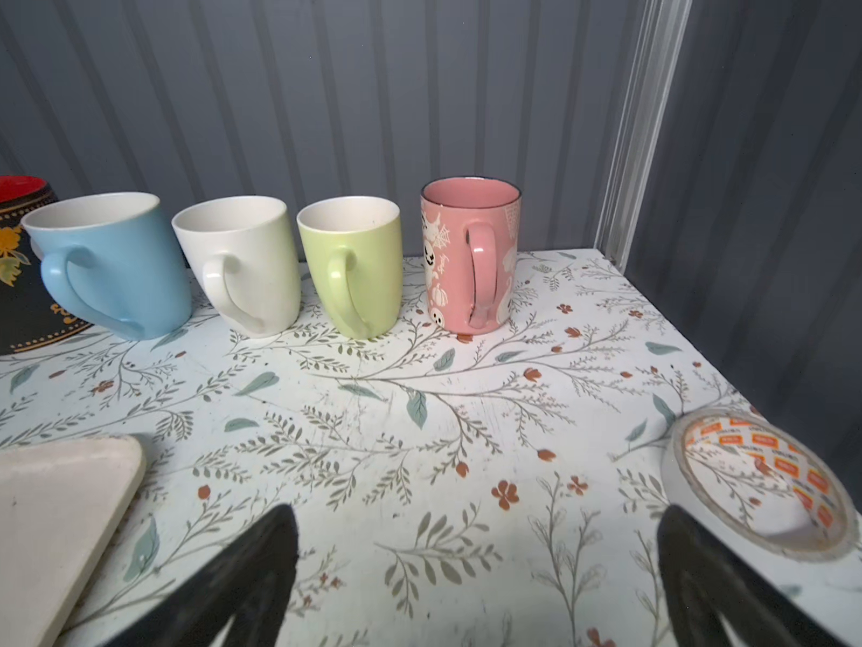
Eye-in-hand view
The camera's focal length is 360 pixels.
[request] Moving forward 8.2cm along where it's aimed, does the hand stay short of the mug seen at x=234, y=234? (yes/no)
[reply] Yes.
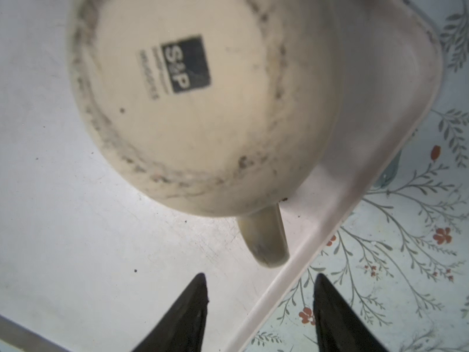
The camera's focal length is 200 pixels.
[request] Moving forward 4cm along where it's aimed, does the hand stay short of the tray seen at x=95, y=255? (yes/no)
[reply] Yes.
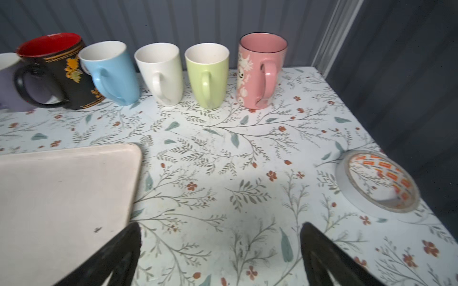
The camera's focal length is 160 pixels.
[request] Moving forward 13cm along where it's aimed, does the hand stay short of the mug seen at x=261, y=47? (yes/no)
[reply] Yes.
